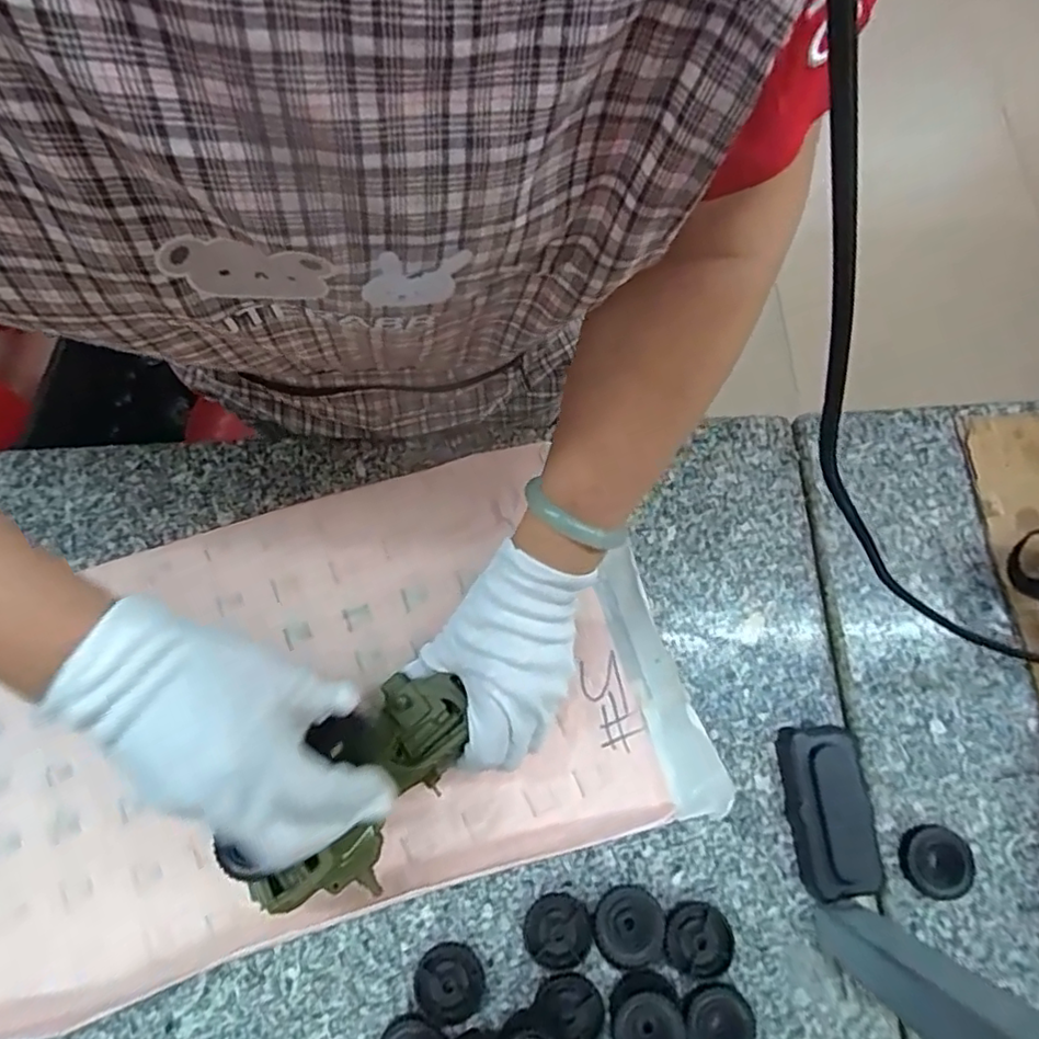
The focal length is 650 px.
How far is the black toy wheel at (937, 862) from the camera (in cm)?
43.2
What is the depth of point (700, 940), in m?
0.42
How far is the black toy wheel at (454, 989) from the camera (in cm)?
42.1
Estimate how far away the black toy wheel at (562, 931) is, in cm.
42.7
